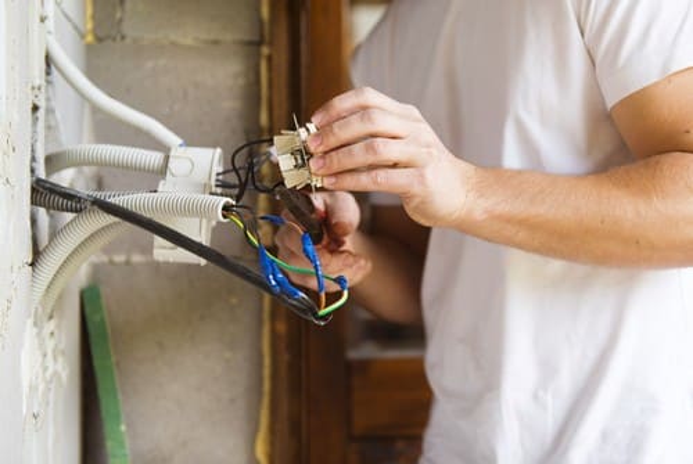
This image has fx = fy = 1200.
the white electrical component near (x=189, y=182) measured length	11.5 cm
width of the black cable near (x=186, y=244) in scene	1.1 cm
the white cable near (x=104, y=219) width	2.0 cm
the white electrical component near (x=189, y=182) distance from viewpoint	118.9 cm
